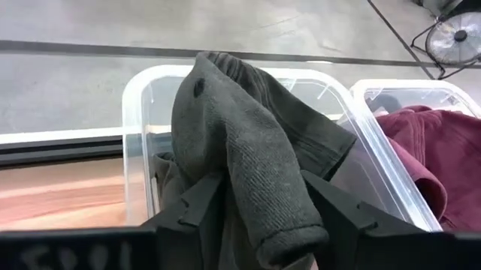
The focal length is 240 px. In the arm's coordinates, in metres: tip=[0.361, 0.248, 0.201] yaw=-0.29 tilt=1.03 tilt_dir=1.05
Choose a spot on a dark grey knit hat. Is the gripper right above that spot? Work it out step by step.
Dark grey knit hat: at (240, 128)
Spot straight below the gripper: (265, 179)
Gap right in the picture ≈ -0.021 m
Gap up in the picture ≈ 0.005 m
Picture right, in the arm's axes = (cos(yaw), sin(yaw)) = (cos(-0.29), sin(-0.29)) = (0.958, -0.286)
Picture up, in the arm's axes = (-sin(yaw), cos(yaw)) = (0.286, 0.958)
Move = gap right * picture right + gap up * picture up = -0.021 * (0.958, -0.286) + 0.005 * (0.286, 0.958) = (-0.019, 0.011) m
Goal = tip + move = (0.361, 0.248) + (-0.019, 0.011) = (0.342, 0.259) m
Distance to move = sqrt((-0.019)^2 + 0.011^2) = 0.022 m
Lined up (within 0.02 m)? 0.022 >= 0.02, so no
